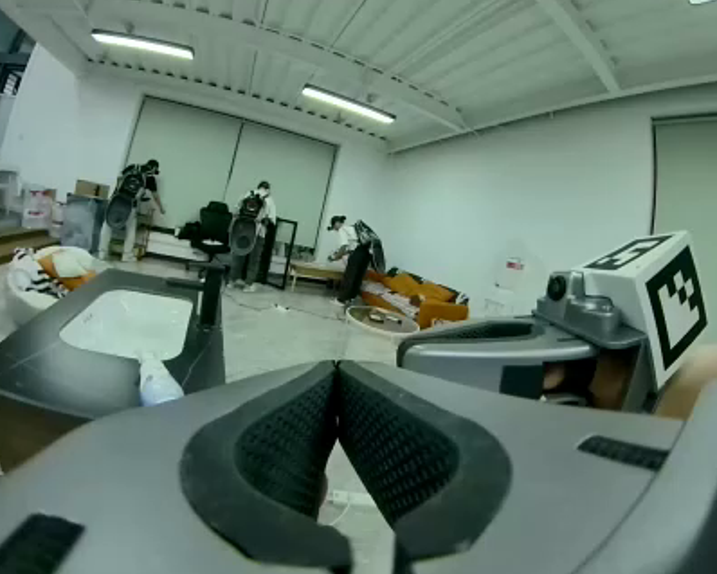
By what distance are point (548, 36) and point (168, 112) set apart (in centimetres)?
546.1

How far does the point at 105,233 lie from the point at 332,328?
3.537m

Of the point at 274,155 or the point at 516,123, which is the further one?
the point at 274,155

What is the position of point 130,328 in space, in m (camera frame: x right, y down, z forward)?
(-0.805, 0.185, 0.803)

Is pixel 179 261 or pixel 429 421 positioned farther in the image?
pixel 179 261

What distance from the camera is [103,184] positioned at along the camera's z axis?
10.144 feet

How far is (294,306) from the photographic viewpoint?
370.0 centimetres

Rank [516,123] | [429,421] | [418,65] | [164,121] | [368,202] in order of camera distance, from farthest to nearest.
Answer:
1. [368,202]
2. [164,121]
3. [516,123]
4. [418,65]
5. [429,421]

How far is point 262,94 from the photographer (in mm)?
3778

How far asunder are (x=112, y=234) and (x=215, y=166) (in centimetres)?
207.2

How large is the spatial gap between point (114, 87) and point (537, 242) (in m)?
6.531

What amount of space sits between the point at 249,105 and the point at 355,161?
7.683 feet

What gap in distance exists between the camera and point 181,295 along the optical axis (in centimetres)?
94.1

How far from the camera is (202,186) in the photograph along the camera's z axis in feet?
13.320

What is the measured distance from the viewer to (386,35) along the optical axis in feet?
6.533

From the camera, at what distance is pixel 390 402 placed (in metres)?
0.089

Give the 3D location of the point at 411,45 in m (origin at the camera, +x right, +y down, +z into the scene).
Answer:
(0.612, -2.418, 2.099)

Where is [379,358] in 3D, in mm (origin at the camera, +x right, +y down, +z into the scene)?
(182, 629, 2400)

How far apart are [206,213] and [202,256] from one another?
2.387 feet

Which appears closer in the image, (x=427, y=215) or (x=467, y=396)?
(x=467, y=396)

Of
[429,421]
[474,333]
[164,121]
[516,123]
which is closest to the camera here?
[429,421]

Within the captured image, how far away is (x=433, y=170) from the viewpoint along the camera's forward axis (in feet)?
13.984

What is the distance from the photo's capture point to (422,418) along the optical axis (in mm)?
77
